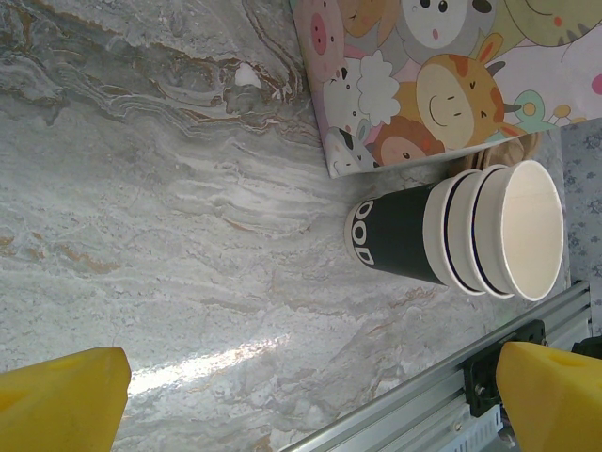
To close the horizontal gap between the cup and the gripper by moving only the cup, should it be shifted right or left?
Left
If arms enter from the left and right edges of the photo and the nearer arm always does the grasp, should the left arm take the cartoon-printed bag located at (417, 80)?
No
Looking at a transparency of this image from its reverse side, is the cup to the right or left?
Left
